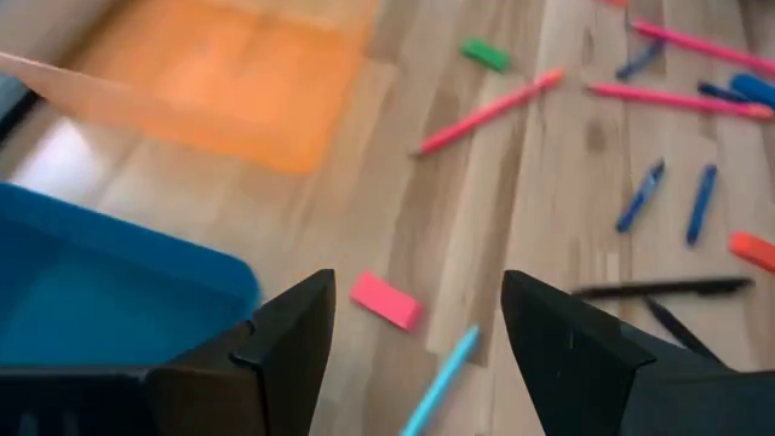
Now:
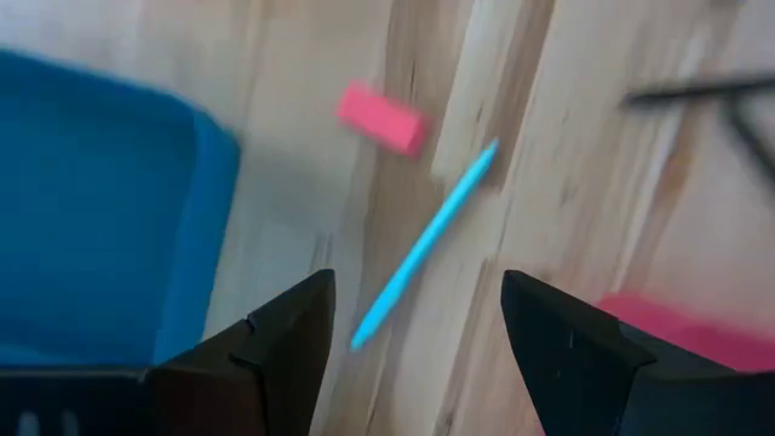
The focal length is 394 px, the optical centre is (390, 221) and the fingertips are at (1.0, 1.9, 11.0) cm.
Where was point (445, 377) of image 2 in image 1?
out of view
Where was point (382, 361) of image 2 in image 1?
out of view
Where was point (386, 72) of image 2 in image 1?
[391, 267]
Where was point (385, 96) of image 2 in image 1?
[390, 285]
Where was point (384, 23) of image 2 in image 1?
[390, 234]
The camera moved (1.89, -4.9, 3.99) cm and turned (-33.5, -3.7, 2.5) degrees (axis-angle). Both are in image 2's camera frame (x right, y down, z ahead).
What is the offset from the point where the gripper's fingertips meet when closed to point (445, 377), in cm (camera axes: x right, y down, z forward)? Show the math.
Match in image 1: out of view, so can't triangulate
Estimated depth ≈ 24.7 cm
Right of the camera = (x - centre x) × depth / focal length = (445 - 390) × 24.7 / 394 = 3.4 cm
Down from the camera = (y - centre y) × depth / focal length = (377 - 221) × 24.7 / 394 = 9.8 cm
Offset = (right, down, depth) - fingertips = (3.4, 9.8, 24.7) - (1.0, 1.9, 11.0) = (2.4, 7.9, 13.7) cm
Between the fingers? no
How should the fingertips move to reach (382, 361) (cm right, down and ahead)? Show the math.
Match in image 1: out of view, so can't triangulate
Estimated depth ≈ 24.5 cm
Right of the camera = (x - centre x) × depth / focal length = (382 - 390) × 24.5 / 394 = -0.5 cm
Down from the camera = (y - centre y) × depth / focal length = (361 - 221) × 24.5 / 394 = 8.7 cm
Offset = (right, down, depth) - fingertips = (-0.5, 8.7, 24.5) - (1.0, 1.9, 11.0) = (-1.5, 6.8, 13.5) cm
Between the fingers? no
